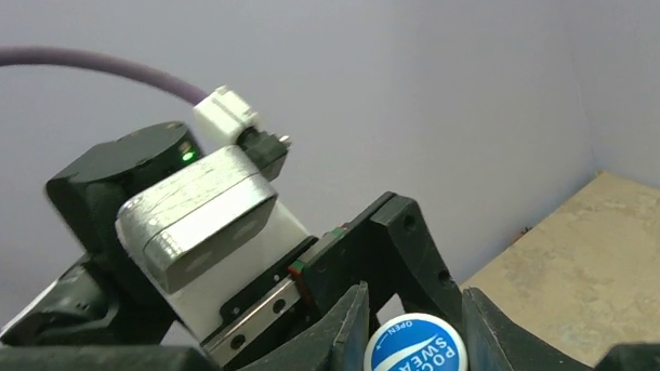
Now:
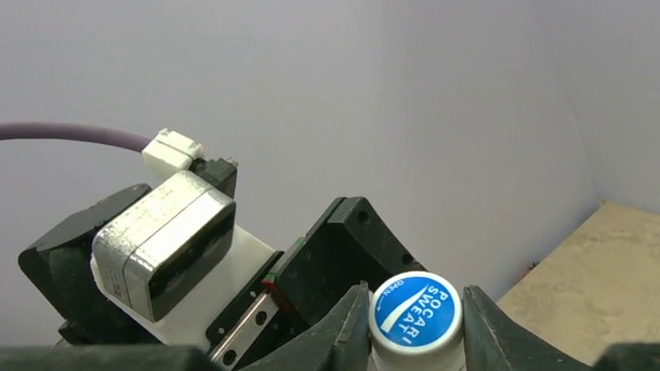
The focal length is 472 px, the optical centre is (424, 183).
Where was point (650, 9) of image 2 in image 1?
out of view
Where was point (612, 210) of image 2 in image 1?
[608, 180]
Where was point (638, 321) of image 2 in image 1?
[626, 291]
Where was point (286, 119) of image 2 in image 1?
[288, 67]
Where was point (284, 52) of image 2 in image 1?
out of view
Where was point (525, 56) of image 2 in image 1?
[536, 18]
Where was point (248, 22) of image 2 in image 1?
out of view
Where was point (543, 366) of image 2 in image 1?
on the gripper
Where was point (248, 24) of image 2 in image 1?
out of view
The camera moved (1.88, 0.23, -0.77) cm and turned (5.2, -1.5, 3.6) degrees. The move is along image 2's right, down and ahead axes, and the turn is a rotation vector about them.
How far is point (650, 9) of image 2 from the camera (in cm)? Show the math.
Same point in image 1: out of view, so can't triangulate
Depth by eye ≈ 66.1 cm
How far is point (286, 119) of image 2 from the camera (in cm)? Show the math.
Same point in image 1: (288, 67)
Lens distortion: small
Corrected for the turn = (288, 67) rotated by (-5.2, 1.5, -3.6) degrees = (298, 120)
Disparity in x = 298 - 286 = 12 px
Pixels from centre = 298 - 424 = -126 px
Depth = (focal length × move right - pixels from centre × move ahead) / disparity = (472 × 1.88 - (-126) × (-0.77)) / 12 = (887.36 - 97.02) / 12 = 790.34 / 12 = 65.9 cm
